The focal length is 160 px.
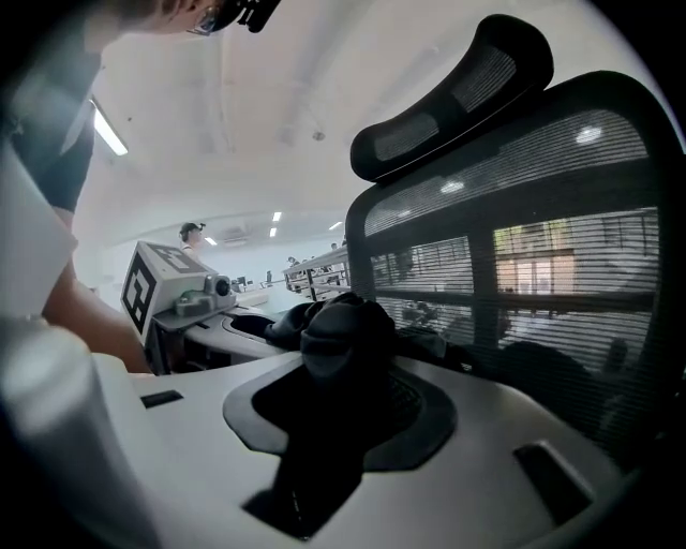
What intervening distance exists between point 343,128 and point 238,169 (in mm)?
2330

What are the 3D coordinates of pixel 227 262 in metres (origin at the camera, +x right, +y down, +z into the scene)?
(-4.986, -0.414, 6.170)

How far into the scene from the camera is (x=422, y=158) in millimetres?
208

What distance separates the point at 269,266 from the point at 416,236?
7.582 m

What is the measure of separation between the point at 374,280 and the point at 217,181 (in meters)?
3.520

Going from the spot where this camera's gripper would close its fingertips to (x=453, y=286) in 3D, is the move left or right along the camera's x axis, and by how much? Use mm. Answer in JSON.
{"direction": "right", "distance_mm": 165}

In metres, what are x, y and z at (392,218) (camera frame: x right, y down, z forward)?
(0.092, -0.098, 0.282)

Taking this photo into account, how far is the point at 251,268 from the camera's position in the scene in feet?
21.840

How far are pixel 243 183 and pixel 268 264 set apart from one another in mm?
4837

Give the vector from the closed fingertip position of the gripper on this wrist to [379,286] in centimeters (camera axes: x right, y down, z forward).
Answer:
(8.2, -2.2, 21.3)

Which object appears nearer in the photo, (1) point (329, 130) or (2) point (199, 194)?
(2) point (199, 194)

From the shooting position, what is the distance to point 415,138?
210mm

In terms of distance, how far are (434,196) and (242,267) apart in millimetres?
7751

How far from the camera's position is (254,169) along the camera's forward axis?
8.593ft

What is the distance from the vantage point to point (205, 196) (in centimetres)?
224.5

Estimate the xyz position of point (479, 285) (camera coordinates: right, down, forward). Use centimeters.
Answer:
(17.7, 1.8, 17.2)

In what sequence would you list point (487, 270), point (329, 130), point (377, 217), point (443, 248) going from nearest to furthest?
1. point (487, 270)
2. point (443, 248)
3. point (377, 217)
4. point (329, 130)

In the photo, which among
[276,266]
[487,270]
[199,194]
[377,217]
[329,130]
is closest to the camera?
[487,270]

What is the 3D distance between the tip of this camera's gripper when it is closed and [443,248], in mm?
205

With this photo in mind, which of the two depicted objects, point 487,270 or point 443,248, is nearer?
point 487,270

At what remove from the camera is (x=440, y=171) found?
195mm

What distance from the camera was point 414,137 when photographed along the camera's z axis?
0.211 metres

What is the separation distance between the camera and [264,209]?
9.336ft

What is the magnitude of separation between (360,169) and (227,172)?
3452 mm

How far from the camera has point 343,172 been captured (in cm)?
357.5

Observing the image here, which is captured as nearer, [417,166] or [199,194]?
[417,166]
